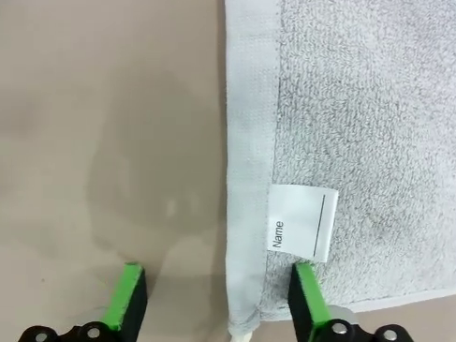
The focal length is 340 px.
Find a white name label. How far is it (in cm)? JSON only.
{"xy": [301, 221], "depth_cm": 13.6}
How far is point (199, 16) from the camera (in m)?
0.106
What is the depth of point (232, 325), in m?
0.158
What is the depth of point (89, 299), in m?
0.152
